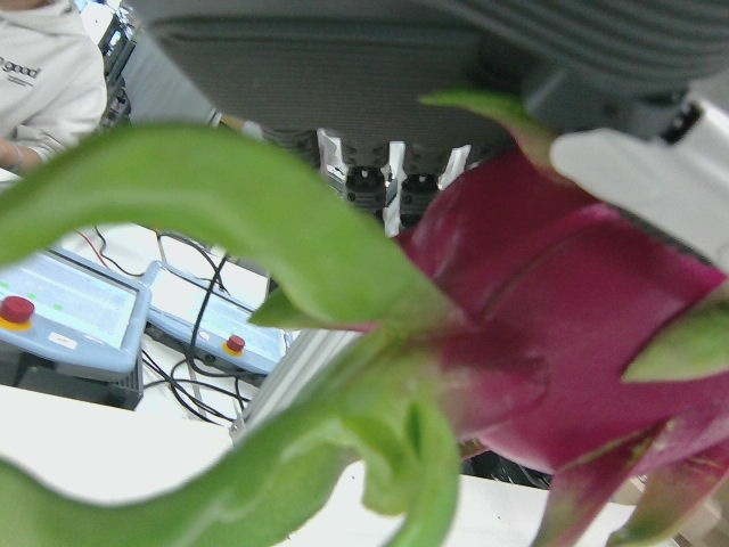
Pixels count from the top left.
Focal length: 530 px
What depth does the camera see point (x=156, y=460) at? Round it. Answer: Seen from the camera, point (x=156, y=460) lies at a depth of 50 centimetres.
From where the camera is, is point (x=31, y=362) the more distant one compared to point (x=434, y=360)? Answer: Yes.
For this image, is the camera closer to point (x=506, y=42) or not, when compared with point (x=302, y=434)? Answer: Yes.
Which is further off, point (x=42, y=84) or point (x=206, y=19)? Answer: Of point (x=42, y=84) and point (x=206, y=19), the one farther from the camera is point (x=42, y=84).
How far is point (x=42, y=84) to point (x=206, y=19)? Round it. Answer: The actual distance between point (x=42, y=84) and point (x=206, y=19) is close to 132 centimetres.
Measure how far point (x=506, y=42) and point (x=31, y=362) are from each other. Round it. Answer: distance from point (x=506, y=42) to point (x=31, y=362) is roughly 58 centimetres
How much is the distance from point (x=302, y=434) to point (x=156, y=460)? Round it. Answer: Measured point to point, point (x=302, y=434) and point (x=156, y=460) are 47 centimetres apart.
